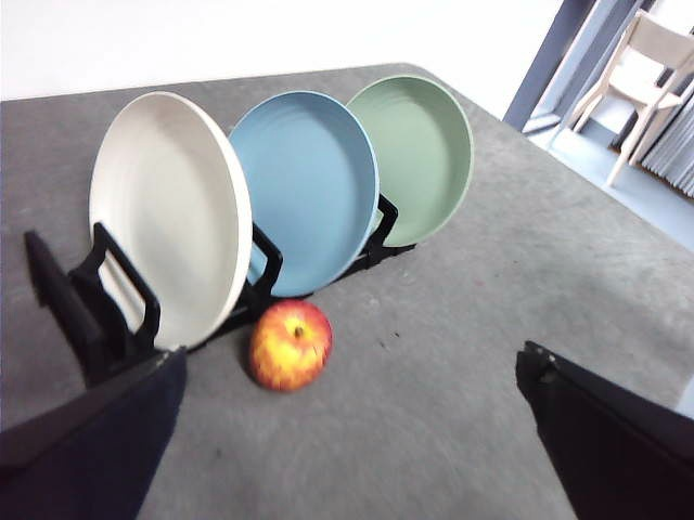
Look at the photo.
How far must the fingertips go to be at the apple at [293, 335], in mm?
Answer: Approximately 292 mm
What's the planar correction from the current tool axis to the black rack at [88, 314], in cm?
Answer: Left by 19.7 cm / down by 9.4 cm
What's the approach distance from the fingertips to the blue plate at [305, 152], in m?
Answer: Approximately 0.395 m
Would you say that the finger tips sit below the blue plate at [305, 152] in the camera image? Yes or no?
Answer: Yes
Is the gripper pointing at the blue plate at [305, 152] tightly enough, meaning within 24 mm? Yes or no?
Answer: No
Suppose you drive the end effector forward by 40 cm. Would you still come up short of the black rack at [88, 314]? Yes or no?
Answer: No
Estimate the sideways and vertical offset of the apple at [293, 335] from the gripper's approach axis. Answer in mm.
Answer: Left by 52 mm / down by 134 mm
